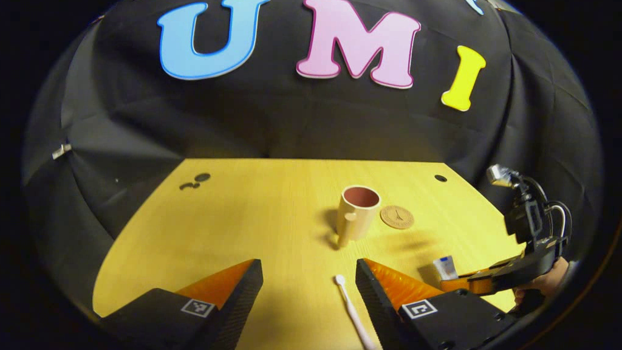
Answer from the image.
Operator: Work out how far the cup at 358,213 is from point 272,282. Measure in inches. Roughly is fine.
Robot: 8
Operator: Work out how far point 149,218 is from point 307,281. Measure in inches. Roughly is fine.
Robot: 16
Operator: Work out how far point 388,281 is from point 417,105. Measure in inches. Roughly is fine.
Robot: 24
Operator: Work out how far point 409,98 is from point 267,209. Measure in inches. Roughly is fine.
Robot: 22
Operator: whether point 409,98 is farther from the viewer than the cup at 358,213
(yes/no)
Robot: yes
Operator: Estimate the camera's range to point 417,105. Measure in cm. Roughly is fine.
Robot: 53
